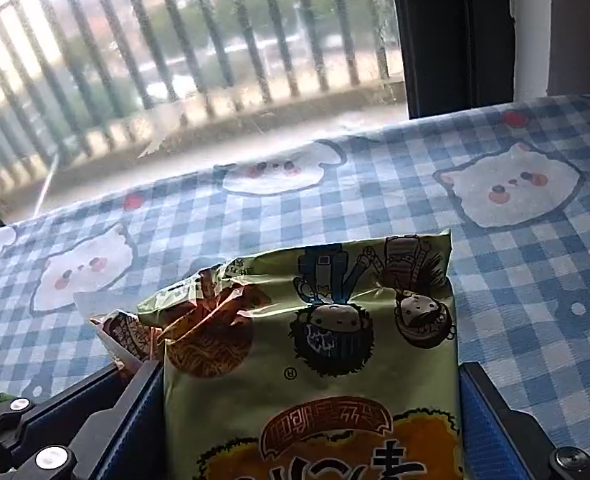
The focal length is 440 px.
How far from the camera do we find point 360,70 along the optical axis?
555mm

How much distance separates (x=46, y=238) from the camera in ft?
1.26

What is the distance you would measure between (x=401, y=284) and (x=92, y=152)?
0.62 m

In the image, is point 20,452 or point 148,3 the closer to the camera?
point 20,452

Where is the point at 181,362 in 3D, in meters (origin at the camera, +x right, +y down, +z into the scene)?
(-0.028, 0.029, 0.102)

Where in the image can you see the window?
(142,12)

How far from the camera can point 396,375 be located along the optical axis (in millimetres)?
104

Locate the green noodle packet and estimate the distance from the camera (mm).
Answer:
(327,408), 100 mm

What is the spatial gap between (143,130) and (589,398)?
615 millimetres

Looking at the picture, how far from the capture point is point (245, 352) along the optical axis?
103 millimetres

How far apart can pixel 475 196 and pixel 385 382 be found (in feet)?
0.73

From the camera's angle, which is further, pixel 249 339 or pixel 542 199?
pixel 542 199

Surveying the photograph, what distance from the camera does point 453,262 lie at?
0.827 ft

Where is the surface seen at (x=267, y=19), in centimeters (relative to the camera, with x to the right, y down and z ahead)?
(-3.6, -27.8, 50.7)

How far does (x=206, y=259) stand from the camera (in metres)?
0.30

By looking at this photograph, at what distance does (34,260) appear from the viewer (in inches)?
14.35

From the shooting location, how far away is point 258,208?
333 mm

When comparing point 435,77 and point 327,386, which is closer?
point 327,386

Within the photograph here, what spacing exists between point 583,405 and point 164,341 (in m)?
0.19
